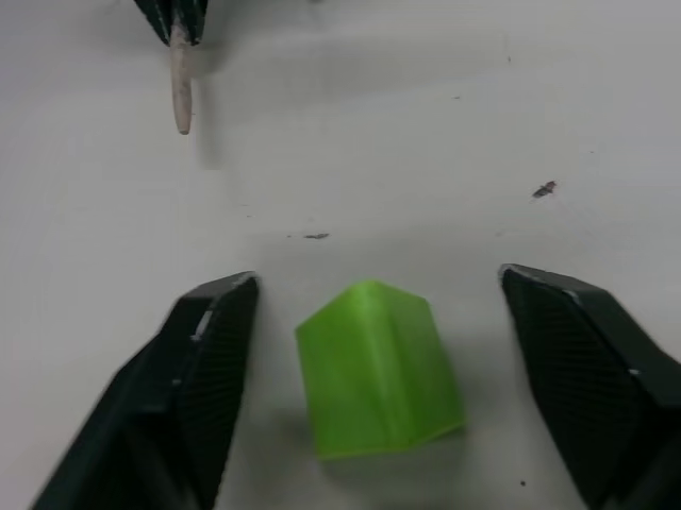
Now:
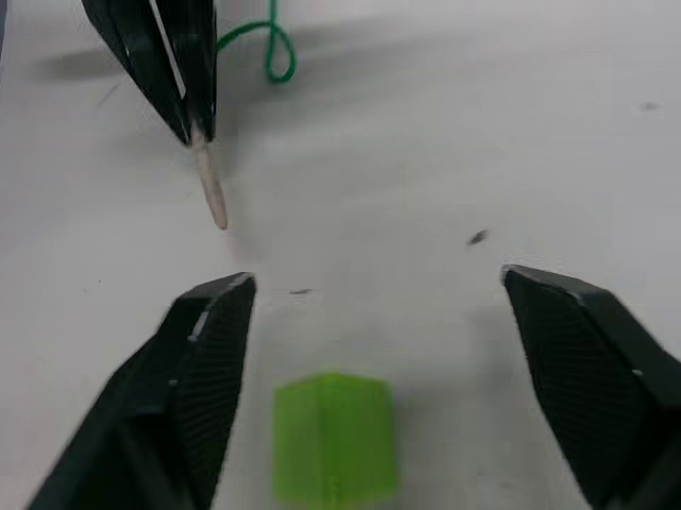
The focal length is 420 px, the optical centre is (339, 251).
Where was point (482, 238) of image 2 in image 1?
[550, 191]
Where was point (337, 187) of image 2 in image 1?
[375, 117]
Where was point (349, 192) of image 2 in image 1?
[389, 124]
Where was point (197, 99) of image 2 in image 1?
out of view
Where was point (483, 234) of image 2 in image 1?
[551, 186]
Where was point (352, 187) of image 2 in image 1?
[393, 118]
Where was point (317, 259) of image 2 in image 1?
[343, 198]
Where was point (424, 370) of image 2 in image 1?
[464, 342]
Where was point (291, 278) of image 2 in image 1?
[309, 218]
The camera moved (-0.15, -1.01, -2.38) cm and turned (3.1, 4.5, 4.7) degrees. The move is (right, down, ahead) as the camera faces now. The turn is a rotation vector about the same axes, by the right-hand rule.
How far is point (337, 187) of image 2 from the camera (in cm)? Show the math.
In image 1: (375, 117)
Lens distortion: small
With the camera's turn undone = (375, 117) rotated by (-3.1, -4.5, -4.7) degrees = (332, 141)
Disparity in y = 141 - 187 = -46 px
Pixels from centre = 141 - 251 = -110 px
Depth = (focal length × move down - pixels from centre × move ahead) / disparity = (420 × (-1.01) - (-110) × (-2.38)) / (-46) = (-424.2 - 261.8) / (-46) = -686 / (-46) = 14.9 cm
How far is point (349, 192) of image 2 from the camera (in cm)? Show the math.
In image 1: (389, 124)
Lens distortion: small
With the camera's turn undone = (389, 124) rotated by (-3.1, -4.5, -4.7) degrees = (346, 147)
Disparity in y = 147 - 192 = -45 px
Pixels from centre = 147 - 251 = -104 px
Depth = (focal length × move down - pixels from centre × move ahead) / disparity = (420 × (-1.01) - (-104) × (-2.38)) / (-45) = (-424.2 - 247.52) / (-45) = -671.72 / (-45) = 14.9 cm
